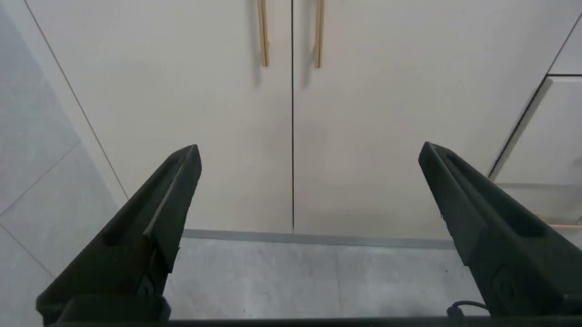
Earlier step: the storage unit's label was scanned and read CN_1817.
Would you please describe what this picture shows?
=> A pale cabinet with two vertical handles stands on a grey floor, with the dark fingers of a gripper at the left and right edges.
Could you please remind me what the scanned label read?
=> The scanned label read CN_1817.
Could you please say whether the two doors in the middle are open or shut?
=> Shut
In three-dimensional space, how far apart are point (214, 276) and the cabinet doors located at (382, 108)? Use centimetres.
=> 61.4 centimeters
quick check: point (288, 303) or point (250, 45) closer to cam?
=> point (250, 45)
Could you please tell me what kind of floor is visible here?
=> A grey tiled floor
